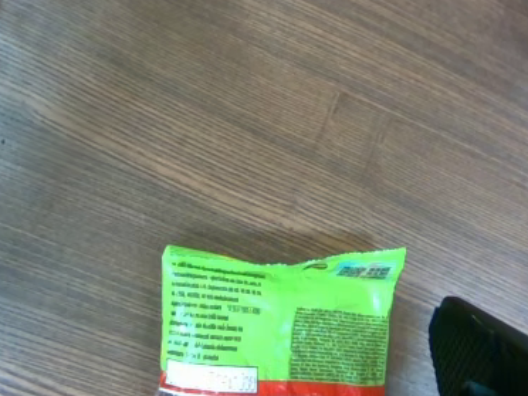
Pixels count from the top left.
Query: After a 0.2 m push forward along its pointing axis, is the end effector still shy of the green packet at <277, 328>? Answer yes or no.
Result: no
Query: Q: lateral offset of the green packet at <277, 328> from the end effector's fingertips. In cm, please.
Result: right: 3.8 cm
